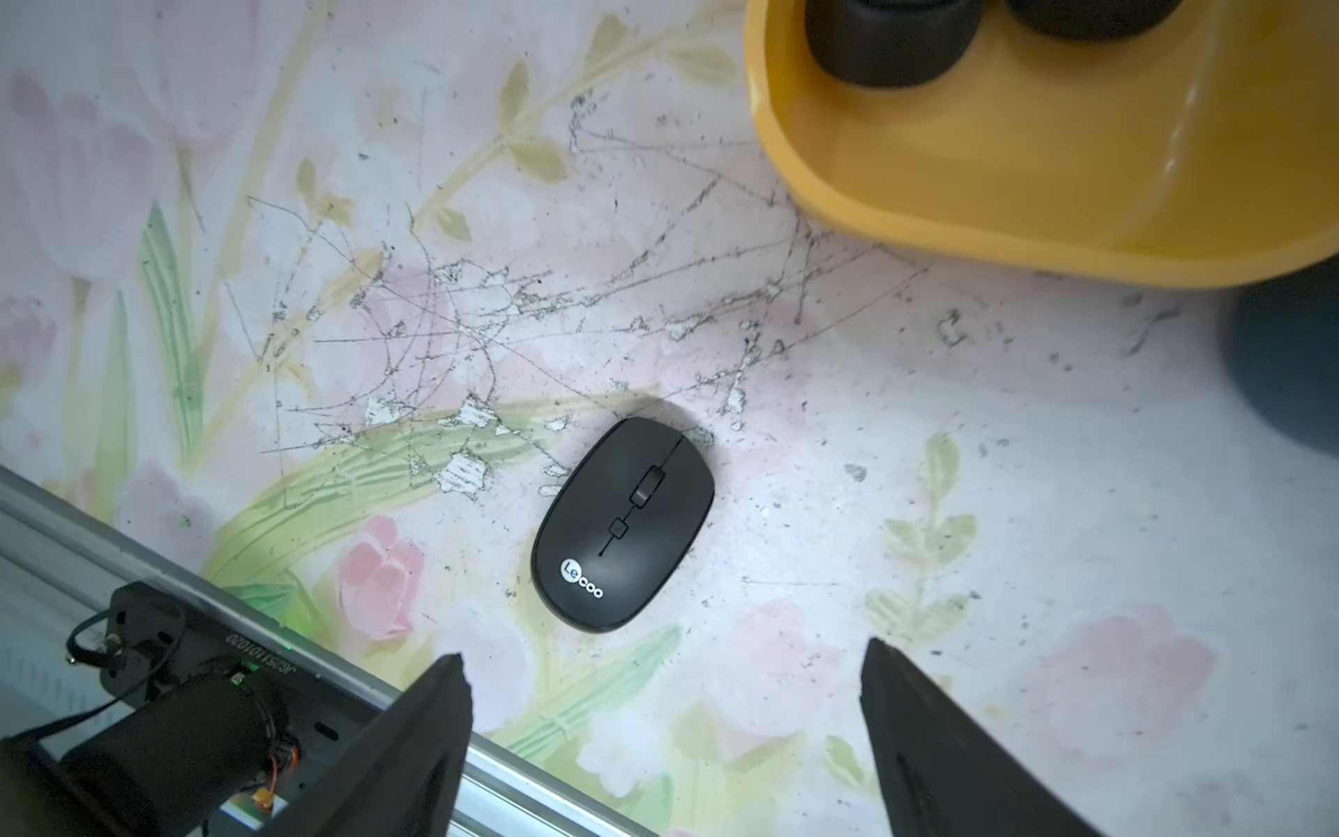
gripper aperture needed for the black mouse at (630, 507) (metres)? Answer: 0.057 m, roughly.
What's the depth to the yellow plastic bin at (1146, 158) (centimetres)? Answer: The camera is 16.5 cm from the yellow plastic bin at (1146, 158).
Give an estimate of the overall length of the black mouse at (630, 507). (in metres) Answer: Looks like 0.090 m.
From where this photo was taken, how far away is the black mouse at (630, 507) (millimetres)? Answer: Approximately 194 mm.
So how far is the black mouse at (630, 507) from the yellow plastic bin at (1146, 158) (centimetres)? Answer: That's roughly 22.2 cm.
